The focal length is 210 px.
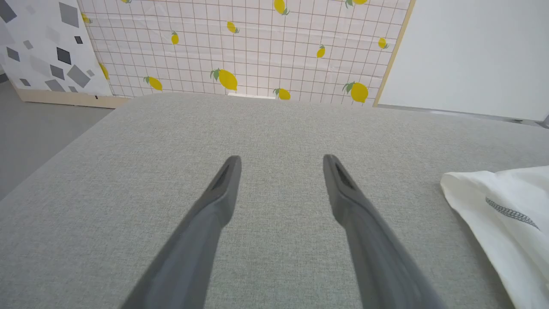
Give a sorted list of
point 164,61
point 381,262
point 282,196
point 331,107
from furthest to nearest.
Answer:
1. point 164,61
2. point 331,107
3. point 282,196
4. point 381,262

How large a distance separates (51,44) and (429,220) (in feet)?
4.65

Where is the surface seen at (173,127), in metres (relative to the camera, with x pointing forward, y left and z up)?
(0.339, 0.164, 0.031)

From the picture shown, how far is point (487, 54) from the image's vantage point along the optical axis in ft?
3.13

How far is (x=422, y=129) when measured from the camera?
37.4 centimetres

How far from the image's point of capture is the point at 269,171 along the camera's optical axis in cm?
26.6

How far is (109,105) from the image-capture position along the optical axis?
41.44 inches

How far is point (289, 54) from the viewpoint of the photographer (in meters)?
0.86

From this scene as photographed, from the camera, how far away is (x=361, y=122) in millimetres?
380

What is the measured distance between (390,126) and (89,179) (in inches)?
18.06

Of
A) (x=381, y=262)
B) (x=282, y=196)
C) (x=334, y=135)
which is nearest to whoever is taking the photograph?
(x=381, y=262)

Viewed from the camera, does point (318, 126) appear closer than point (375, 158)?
No

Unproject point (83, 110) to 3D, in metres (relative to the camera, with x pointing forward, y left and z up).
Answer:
(1.068, 1.003, 0.192)

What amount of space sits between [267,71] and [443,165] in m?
0.76

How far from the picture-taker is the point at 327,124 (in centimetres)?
36.6

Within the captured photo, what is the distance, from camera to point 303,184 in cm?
25.0

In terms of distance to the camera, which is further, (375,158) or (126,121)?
(126,121)

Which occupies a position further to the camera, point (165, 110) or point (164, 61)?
point (164, 61)

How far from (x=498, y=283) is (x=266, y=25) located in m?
0.89

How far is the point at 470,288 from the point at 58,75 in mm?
1511

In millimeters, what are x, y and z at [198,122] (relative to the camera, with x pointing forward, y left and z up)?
(353, 127, 41)

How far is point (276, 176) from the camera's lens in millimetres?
260

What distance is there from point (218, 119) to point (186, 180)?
5.75 inches
